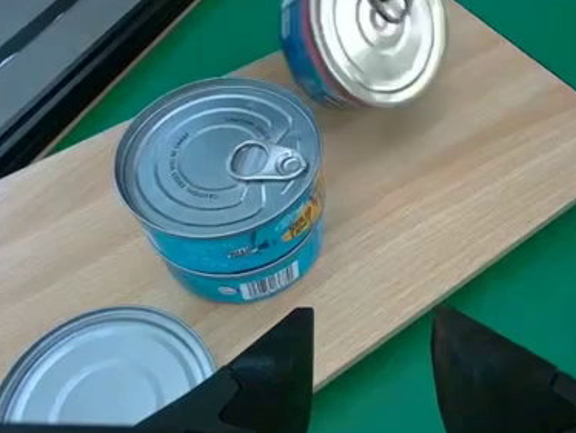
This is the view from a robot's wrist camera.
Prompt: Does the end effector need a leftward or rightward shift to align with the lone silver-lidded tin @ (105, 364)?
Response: left

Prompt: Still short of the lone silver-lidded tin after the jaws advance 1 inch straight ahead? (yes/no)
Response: yes

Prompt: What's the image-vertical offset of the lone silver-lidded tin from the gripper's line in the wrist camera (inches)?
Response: down 2.1 inches

